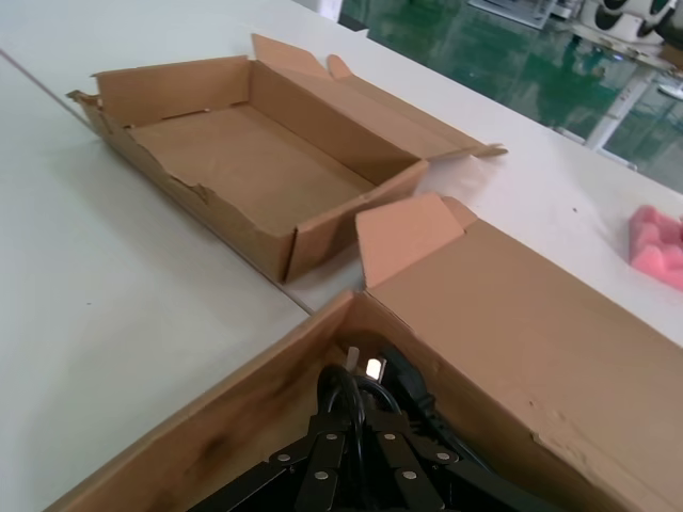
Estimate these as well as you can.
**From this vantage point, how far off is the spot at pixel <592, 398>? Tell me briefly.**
Looks like 0.251 m.

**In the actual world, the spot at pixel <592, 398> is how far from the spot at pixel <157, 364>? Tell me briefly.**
Looks like 0.262 m.

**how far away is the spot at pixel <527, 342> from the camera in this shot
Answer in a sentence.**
The spot at pixel <527, 342> sits about 0.275 m away.

